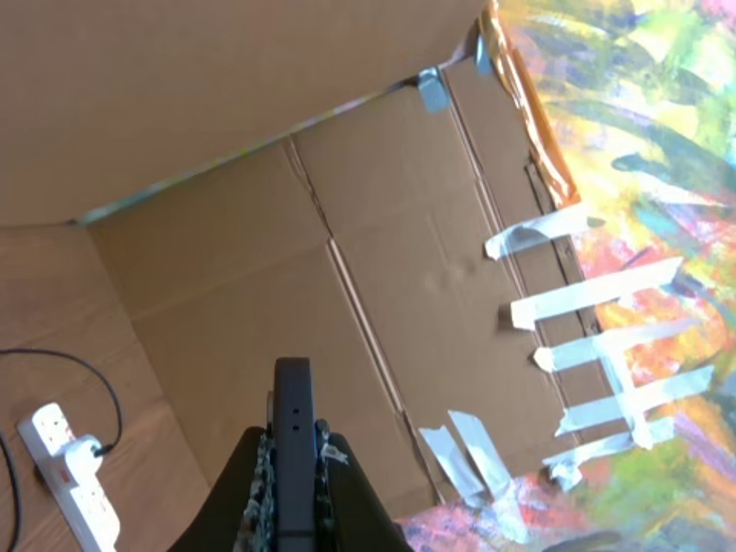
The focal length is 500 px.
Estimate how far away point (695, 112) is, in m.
0.908
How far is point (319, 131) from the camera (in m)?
0.943
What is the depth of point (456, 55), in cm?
90.8
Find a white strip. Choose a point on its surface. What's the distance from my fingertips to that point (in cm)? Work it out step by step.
Where the fingertips would meet: pixel (298, 453), depth ~ 9.5 cm
White strip: pixel (611, 285), depth ~ 94.9 cm
Forward = object depth - fingertip depth = 94.9 - 9.5 = 85.4 cm
Right of the fingertips ~ 59.0 cm
Down from the fingertips ~ -1.6 cm
Straight-line distance = sqrt(forward**2 + right**2 + down**2) = sqrt(85.4**2 + 59.0**2 + (-1.6)**2) = 103.8 cm
